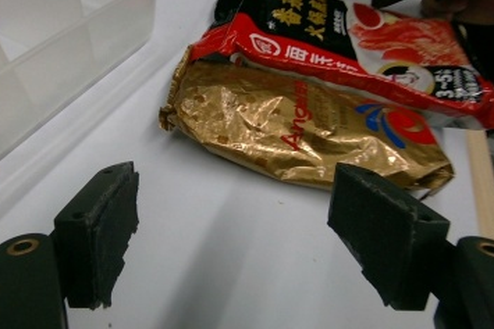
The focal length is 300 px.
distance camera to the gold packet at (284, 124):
18 centimeters
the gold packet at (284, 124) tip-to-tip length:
17 centimeters
